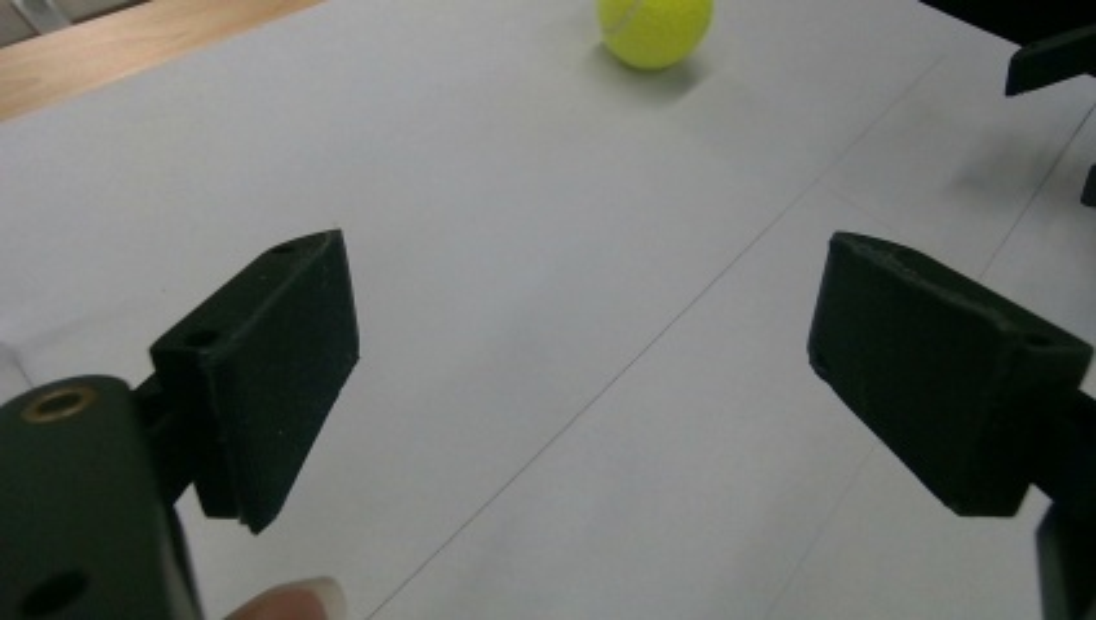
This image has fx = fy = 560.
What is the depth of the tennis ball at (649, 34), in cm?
31.6
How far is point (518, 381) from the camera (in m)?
0.221
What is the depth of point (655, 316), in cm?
24.6
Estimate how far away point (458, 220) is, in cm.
26.4
